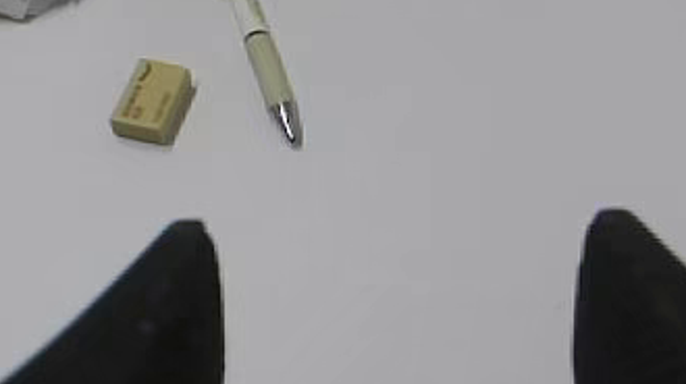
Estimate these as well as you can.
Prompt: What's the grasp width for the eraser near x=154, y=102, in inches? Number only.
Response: 0.9

